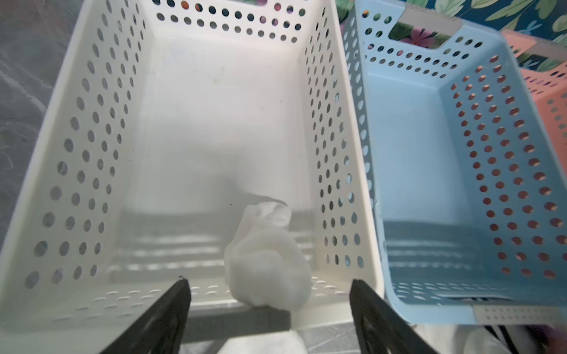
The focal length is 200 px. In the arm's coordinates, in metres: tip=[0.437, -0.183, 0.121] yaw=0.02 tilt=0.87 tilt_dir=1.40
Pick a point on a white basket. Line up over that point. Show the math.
White basket: at (199, 121)
Where the gripper would land: (267, 285)
Gap right in the picture ≈ -0.063 m
Gap up in the picture ≈ 0.148 m
Picture right, in the arm's axes = (cos(yaw), sin(yaw)) = (cos(0.02), sin(0.02)) = (1.000, 0.020)
Picture up, in the arm's axes = (-sin(yaw), cos(yaw)) = (-0.020, 1.000)
Move = gap right × picture right + gap up × picture up = -0.063 × (1.000, 0.020) + 0.148 × (-0.020, 1.000) = (-0.066, 0.147) m
Target = tip + move = (0.437, -0.183) + (-0.066, 0.147) = (0.371, -0.036) m
Distance to move = √((-0.066)² + 0.147²) = 0.161 m
Lined up before moving (within 0.02 m)? 0.161 ≥ 0.02, so no
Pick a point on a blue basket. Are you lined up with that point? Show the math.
Blue basket: at (467, 180)
Where the gripper would land: (267, 285)
Gap right in the picture ≈ 0.283 m
Gap up in the picture ≈ 0.105 m
Picture right, in the arm's axes = (cos(yaw), sin(yaw)) = (cos(0.02), sin(0.02)) = (1.000, 0.020)
Picture up, in the arm's axes = (-sin(yaw), cos(yaw)) = (-0.020, 1.000)
Move = gap right × picture right + gap up × picture up = 0.283 × (1.000, 0.020) + 0.105 × (-0.020, 1.000) = (0.281, 0.111) m
Target = tip + move = (0.437, -0.183) + (0.281, 0.111) = (0.718, -0.072) m
Distance to move = √(0.281² + 0.111²) = 0.302 m
Lined up (within 0.02 m)? 0.302 ≥ 0.02, so no
